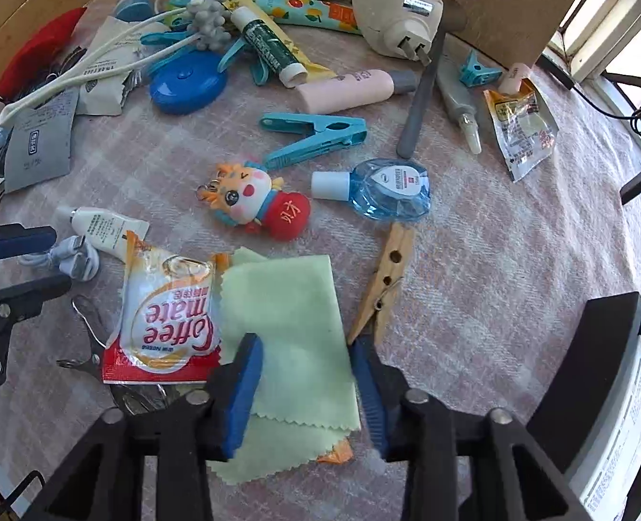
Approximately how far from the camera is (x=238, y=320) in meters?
0.12

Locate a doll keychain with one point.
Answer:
(257, 200)

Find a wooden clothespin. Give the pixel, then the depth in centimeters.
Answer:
(384,281), 12.3 centimeters

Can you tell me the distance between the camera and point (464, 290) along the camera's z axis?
0.13 metres

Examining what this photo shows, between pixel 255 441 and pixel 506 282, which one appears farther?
pixel 506 282

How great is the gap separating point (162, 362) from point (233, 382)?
0.04 m

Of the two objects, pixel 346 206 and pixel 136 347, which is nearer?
pixel 136 347

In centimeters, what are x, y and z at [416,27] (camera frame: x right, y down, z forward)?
(6.0, -14.1, 12.9)

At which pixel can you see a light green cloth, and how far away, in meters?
(291,320), 0.122 meters

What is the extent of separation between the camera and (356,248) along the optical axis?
0.444 ft

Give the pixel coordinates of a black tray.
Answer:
(610, 343)

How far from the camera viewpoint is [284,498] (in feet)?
0.36

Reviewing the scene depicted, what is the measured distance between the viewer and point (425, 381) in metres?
0.12

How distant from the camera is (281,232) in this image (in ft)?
0.41

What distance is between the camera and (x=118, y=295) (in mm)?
126

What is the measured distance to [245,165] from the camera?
129mm

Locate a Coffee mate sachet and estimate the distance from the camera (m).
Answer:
(167,315), 0.101 m

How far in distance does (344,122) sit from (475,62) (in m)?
0.12

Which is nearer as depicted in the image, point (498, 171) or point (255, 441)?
point (255, 441)

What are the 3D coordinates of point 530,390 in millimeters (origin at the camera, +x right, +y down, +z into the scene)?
(123, 73, 124)

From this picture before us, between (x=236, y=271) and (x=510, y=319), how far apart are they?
142 millimetres

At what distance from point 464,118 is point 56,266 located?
25.1 cm
